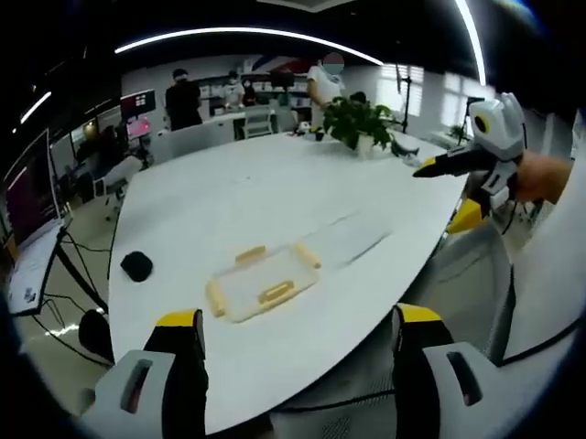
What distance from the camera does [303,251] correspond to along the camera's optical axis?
381 millimetres

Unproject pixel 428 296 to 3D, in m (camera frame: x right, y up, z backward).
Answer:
(0.238, -0.139, -0.273)

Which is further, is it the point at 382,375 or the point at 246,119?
the point at 246,119

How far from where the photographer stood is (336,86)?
1557mm

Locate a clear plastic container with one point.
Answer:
[261, 285]

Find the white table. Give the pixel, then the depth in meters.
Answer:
(275, 197), 0.553 meters

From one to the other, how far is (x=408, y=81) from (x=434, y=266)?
7.939ft

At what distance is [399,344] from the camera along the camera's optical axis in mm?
66

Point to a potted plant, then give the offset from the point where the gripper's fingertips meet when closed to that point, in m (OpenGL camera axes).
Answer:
[357,121], offset (0.272, 0.499, -0.644)

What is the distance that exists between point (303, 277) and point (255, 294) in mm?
89

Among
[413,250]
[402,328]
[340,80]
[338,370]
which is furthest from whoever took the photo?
[340,80]

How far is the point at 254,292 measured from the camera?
0.303 metres

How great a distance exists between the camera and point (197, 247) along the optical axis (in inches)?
15.02

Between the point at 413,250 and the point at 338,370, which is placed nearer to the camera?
the point at 338,370

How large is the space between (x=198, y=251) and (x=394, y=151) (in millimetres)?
1050

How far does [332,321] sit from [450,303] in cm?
18.9

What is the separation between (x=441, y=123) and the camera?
11.388 feet

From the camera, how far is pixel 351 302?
0.950ft

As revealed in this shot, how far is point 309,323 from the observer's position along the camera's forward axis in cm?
26.1

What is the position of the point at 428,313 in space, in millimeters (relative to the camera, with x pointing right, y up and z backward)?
(74, -53, -82)
